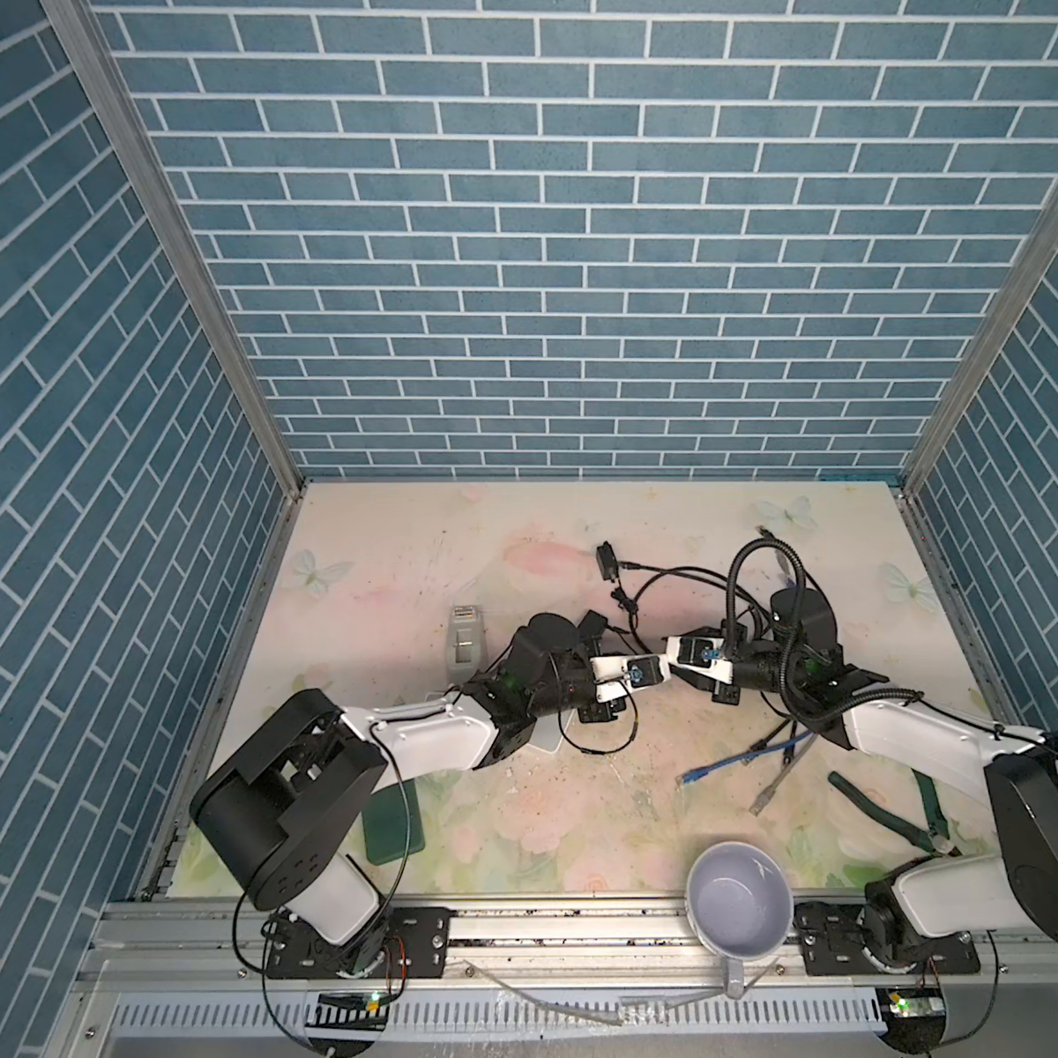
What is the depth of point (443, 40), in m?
0.74
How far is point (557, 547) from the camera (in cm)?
113.3
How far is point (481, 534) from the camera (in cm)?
116.2
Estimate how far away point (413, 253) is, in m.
0.94
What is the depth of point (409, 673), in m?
0.99
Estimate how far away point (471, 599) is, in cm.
107.7
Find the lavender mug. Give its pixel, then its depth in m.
(741, 897), 0.781 m
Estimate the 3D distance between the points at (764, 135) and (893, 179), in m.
0.19
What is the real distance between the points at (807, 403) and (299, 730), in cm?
97.8
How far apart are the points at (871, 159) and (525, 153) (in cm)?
44.9
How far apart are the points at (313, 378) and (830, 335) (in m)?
0.85
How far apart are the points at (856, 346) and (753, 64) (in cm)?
45.7
